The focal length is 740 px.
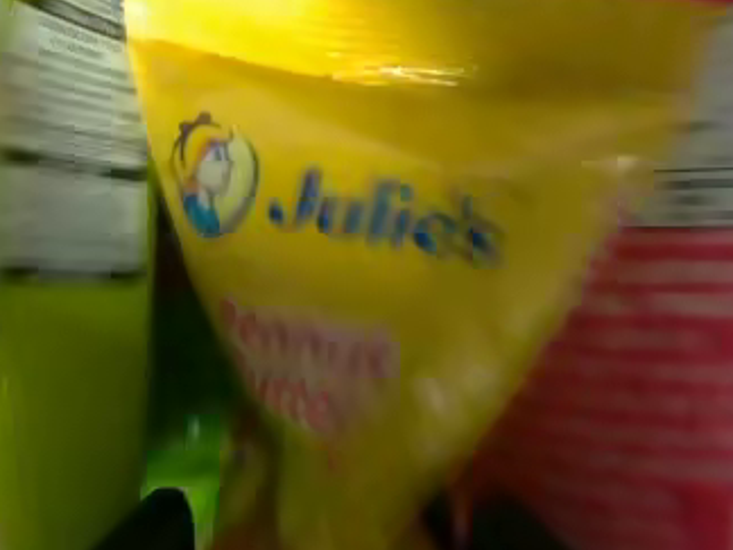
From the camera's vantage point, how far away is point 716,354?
8.6 centimetres

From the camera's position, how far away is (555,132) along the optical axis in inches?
3.36

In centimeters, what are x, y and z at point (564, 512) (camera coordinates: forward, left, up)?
(9.2, -2.4, -2.9)

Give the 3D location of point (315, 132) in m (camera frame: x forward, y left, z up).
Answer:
(0.089, 0.006, 0.017)

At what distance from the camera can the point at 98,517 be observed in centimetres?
9.2

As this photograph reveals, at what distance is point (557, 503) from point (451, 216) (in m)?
0.038

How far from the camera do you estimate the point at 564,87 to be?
88 millimetres

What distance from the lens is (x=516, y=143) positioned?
3.37 inches

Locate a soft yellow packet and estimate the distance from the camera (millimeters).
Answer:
(363, 259), 87 millimeters

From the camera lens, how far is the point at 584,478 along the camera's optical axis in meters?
0.090

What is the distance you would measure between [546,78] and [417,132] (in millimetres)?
17

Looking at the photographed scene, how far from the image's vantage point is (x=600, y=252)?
8.8cm

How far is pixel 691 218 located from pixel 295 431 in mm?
52

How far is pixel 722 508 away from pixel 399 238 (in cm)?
4.8

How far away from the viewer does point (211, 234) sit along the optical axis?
0.299 ft
